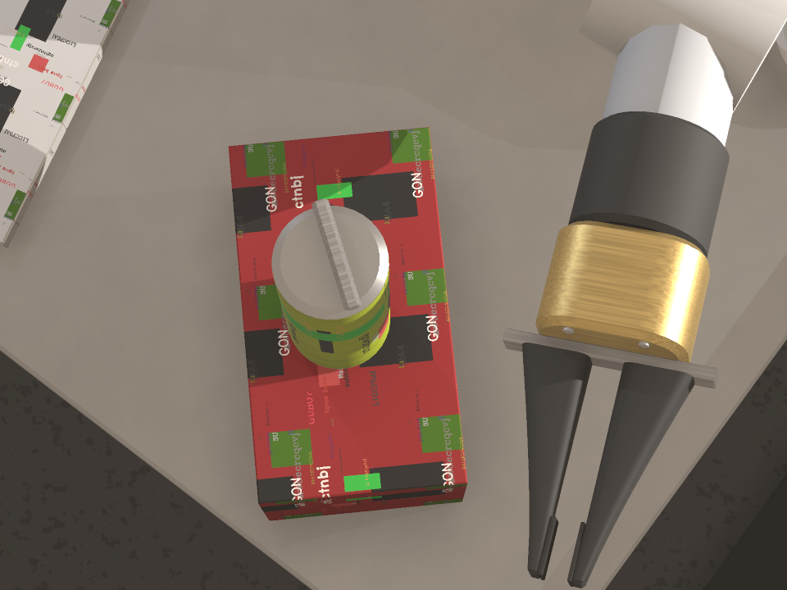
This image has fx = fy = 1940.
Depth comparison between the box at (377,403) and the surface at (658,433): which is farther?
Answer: The box at (377,403).
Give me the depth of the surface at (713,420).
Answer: That's 42.5 inches.
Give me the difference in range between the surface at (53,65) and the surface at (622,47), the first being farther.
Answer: That's about 8.0 inches.
